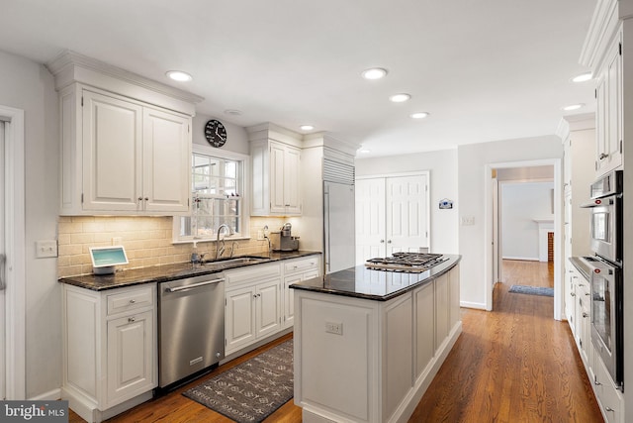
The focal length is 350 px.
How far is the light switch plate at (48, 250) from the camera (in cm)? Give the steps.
Endpoints: (35, 249), (57, 249)
Actual size ≈ 15.6 cm
Apparent size = 57 - 35 = 22 px
Distance from the camera = focal length · actual size / apparent size = 350 · 15.6 / 22 = 248.2 cm
